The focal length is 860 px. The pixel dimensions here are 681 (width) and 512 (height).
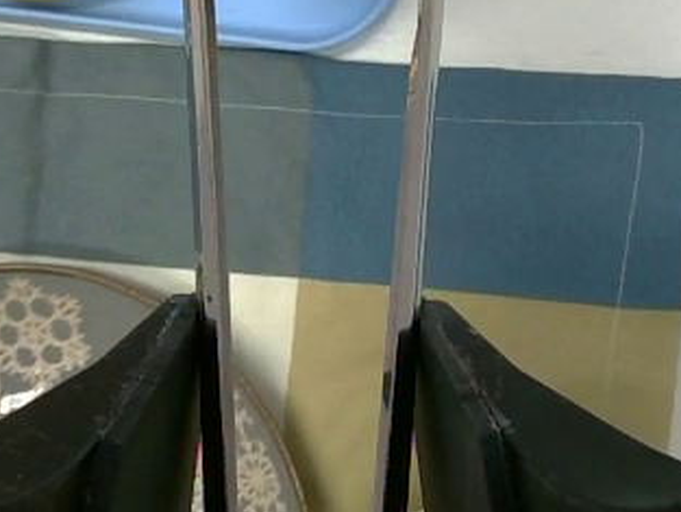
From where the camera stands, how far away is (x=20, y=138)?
0.318m

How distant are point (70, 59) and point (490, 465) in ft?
0.894

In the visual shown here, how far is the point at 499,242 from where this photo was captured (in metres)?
0.309

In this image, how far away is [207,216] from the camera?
315 millimetres

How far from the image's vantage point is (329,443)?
315mm

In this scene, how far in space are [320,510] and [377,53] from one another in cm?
16.7

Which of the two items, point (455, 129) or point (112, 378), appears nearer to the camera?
point (112, 378)

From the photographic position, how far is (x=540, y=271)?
30.8 centimetres

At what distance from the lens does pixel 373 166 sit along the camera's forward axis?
1.020 ft

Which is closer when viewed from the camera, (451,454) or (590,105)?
(451,454)

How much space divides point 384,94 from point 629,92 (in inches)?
3.42

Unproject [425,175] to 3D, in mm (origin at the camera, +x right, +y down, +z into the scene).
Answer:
(30, -29, 310)

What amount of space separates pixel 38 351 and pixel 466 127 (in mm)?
177

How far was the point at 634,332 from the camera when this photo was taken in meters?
0.307

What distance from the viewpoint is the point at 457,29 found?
0.308 meters

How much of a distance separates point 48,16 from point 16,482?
275mm

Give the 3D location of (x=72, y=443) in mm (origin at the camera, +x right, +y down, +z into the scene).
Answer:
(-26, 18, 85)

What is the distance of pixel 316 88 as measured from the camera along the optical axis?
1.020ft

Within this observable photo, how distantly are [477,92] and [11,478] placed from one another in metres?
0.259

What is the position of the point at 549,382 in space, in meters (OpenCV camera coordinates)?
(0.074, 0.044, 0.310)

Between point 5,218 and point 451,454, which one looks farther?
point 5,218
